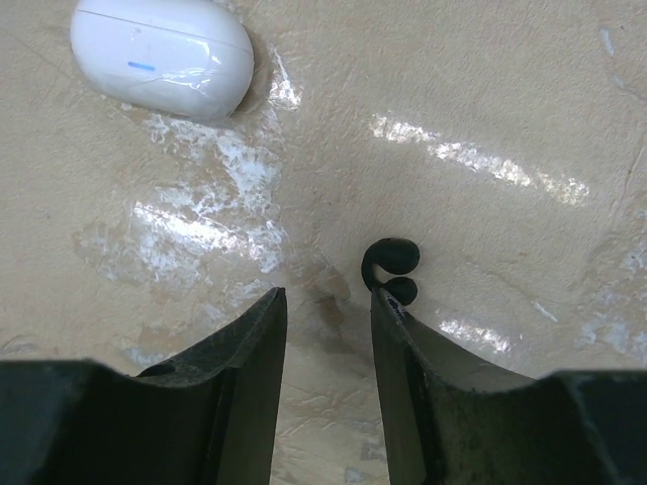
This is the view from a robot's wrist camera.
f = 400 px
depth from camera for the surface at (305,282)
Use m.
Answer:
0.167
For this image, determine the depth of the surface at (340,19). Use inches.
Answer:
5.7
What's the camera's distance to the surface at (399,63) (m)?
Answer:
0.146
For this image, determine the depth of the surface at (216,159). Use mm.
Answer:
162
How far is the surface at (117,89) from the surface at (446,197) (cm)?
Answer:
12.7
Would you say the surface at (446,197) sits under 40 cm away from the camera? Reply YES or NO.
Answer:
YES
